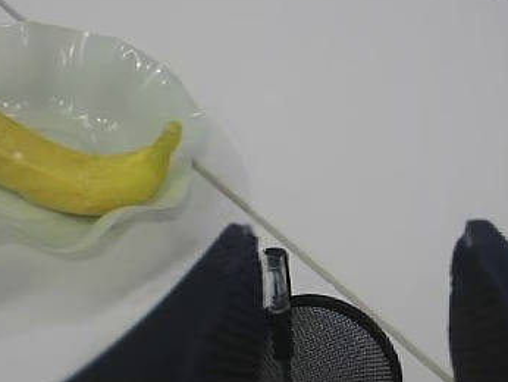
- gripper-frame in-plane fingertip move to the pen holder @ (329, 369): left by 11 millimetres, down by 237 millimetres
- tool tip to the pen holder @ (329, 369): 314 millimetres
